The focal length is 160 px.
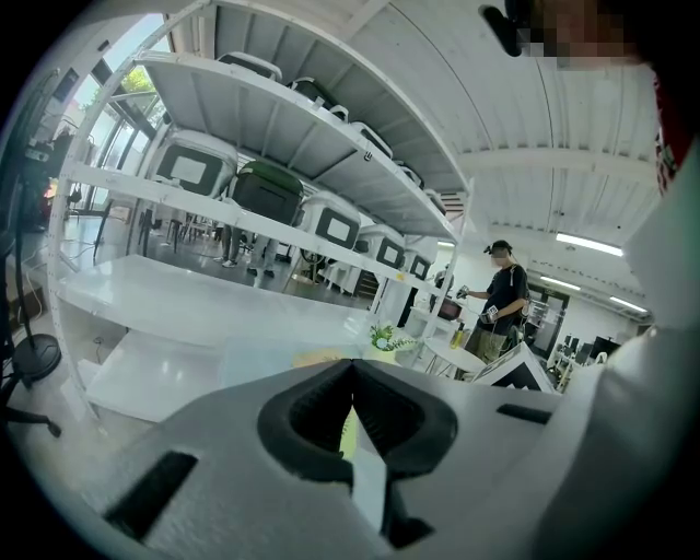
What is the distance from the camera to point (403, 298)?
5.370ft

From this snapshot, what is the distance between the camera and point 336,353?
1.664 ft

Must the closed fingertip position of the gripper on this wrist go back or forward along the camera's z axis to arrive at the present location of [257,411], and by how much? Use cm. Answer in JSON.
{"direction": "back", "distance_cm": 6.2}

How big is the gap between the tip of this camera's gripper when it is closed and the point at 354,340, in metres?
0.717

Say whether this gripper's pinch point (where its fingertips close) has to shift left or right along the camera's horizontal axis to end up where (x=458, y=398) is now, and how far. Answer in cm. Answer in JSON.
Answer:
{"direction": "right", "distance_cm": 4.0}

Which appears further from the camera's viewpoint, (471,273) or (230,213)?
(471,273)

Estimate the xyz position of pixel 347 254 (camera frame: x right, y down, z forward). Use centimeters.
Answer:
(-0.8, -9.0, 59.8)

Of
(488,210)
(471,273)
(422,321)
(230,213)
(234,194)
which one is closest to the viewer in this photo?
(230,213)

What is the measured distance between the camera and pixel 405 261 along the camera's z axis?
3.544 feet

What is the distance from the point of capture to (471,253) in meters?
4.113

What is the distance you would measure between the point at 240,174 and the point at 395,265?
0.947 metres

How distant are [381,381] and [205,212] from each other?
20.37 inches

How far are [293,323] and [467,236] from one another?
15.904 feet

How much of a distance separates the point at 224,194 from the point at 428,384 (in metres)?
0.733

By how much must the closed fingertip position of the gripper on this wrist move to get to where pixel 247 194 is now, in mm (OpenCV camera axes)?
(-390, -372, 412)

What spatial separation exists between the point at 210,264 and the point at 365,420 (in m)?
3.362

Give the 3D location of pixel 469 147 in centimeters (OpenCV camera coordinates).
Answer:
(155.4, -170.5, 149.6)

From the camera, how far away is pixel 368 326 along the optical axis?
108.4 centimetres

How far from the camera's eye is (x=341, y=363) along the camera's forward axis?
99mm

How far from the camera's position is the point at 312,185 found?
102.4cm

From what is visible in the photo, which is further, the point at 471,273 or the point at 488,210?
the point at 471,273

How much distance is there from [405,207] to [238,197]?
0.925 meters

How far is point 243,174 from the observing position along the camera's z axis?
498mm

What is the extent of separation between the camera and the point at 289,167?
0.883m

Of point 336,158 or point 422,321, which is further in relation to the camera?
point 422,321

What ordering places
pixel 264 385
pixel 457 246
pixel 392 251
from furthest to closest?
pixel 457 246 → pixel 392 251 → pixel 264 385

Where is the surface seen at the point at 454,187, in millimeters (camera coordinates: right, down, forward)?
(838, -730, 1085)
